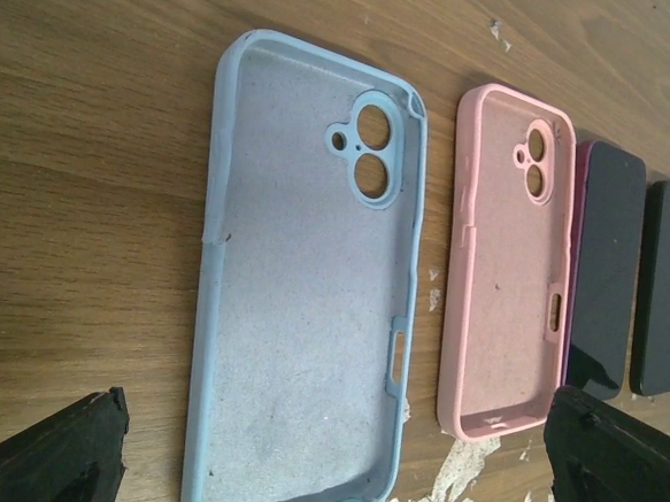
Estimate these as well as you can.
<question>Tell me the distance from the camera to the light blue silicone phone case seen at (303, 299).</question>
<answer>14.5 centimetres</answer>
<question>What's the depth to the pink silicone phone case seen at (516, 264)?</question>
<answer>21.1 centimetres</answer>
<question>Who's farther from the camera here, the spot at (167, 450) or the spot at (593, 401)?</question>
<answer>The spot at (167, 450)</answer>
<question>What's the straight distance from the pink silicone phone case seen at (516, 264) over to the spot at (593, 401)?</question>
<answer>13.8 centimetres</answer>
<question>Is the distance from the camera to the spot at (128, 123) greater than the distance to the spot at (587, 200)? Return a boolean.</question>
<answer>False</answer>
